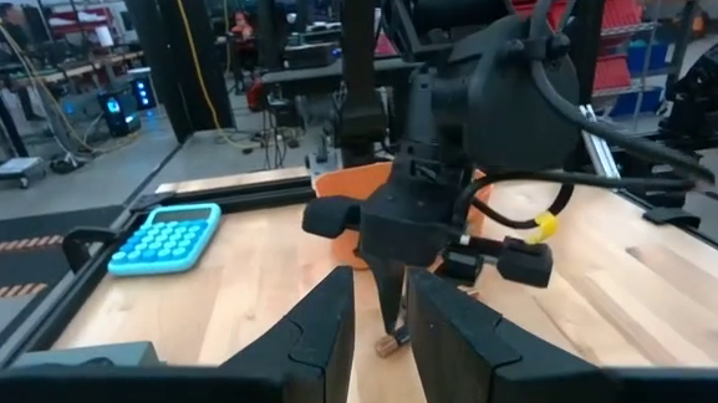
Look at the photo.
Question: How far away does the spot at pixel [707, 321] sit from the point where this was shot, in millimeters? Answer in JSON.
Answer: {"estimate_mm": 365}

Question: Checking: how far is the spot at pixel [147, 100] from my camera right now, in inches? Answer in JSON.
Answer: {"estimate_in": 202.2}

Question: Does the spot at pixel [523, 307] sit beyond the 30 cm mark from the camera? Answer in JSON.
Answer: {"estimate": true}

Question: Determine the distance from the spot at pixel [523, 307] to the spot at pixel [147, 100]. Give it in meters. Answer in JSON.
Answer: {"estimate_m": 5.726}

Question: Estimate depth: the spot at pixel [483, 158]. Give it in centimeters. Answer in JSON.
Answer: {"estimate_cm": 20.9}

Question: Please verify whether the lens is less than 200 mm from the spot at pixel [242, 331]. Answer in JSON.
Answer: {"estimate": false}

